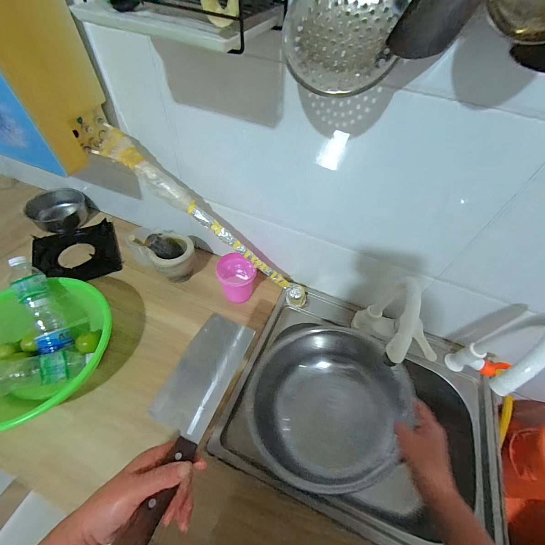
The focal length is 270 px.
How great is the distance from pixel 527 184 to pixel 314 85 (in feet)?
1.048

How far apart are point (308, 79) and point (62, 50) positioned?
0.438 m

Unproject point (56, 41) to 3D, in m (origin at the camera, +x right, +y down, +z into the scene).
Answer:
(-0.348, -0.373, 0.434)

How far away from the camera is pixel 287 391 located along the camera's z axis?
55.0cm

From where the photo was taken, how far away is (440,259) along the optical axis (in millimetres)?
510

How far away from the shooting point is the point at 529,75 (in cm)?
29.2

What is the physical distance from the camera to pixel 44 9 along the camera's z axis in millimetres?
408

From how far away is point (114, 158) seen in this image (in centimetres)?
52.6

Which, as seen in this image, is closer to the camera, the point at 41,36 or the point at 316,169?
the point at 41,36

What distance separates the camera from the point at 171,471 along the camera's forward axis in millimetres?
277

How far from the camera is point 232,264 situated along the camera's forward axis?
68.7cm

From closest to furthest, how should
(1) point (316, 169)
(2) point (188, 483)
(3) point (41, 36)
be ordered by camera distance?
(2) point (188, 483), (3) point (41, 36), (1) point (316, 169)

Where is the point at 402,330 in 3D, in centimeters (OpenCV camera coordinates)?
(19.8, 8.9, 40.9)

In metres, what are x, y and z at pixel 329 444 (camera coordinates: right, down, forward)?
(0.107, 0.324, 0.506)

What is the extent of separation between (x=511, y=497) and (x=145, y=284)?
986 millimetres

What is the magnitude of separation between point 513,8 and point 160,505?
556mm

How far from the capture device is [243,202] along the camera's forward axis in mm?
674

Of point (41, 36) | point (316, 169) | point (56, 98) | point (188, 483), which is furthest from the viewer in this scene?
point (316, 169)

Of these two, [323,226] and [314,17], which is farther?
[323,226]

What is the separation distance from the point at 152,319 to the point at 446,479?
0.608 metres

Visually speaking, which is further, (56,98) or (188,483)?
(56,98)

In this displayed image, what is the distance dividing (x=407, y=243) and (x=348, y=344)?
0.247 m

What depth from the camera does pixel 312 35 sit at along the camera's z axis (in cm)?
31.1
